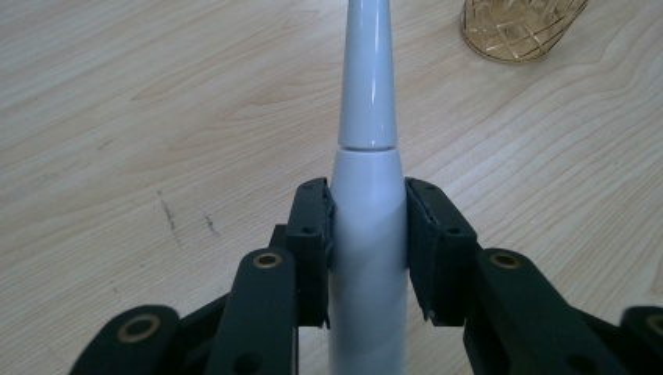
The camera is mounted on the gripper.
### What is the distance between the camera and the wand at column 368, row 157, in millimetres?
Approximately 86 millimetres

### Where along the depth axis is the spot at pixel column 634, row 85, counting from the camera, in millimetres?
Approximately 232 millimetres

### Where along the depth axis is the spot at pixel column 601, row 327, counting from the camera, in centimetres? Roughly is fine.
Approximately 6 centimetres

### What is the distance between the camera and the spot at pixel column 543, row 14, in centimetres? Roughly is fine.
Approximately 21 centimetres

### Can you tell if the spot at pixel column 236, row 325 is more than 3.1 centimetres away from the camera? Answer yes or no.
Yes

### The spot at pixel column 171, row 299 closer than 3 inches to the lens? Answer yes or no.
No

